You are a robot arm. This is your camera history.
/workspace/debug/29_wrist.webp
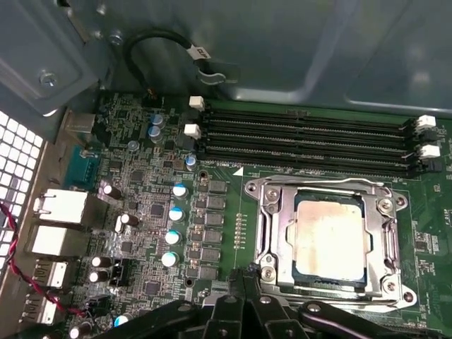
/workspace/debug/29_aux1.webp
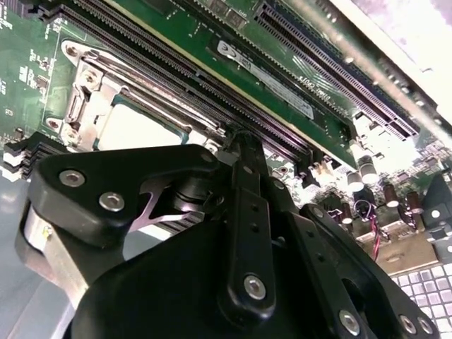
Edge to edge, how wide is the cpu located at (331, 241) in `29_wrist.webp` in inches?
~1.8in
